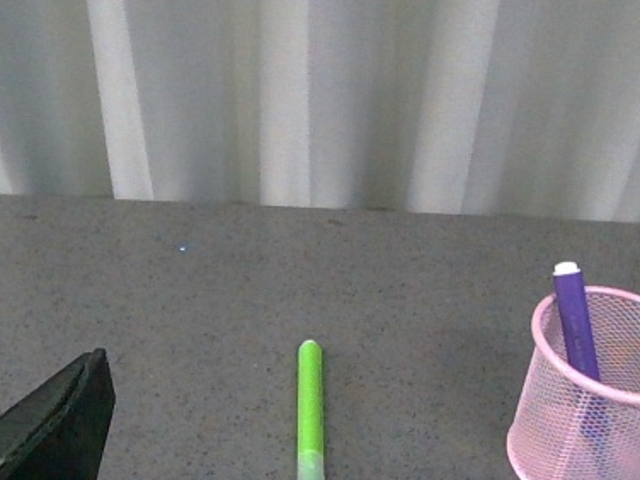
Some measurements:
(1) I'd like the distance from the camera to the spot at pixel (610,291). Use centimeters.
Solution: ~39.1 centimeters.
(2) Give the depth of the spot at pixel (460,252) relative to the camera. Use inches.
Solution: ~24.0 inches.
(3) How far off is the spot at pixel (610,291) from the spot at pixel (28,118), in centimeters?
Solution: ~53.0 centimeters.
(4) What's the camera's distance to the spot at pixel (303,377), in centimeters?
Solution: ~44.8 centimeters.
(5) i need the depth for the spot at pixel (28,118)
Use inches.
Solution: ~25.2 inches.
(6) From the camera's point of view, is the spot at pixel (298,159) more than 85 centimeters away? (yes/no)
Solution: No.
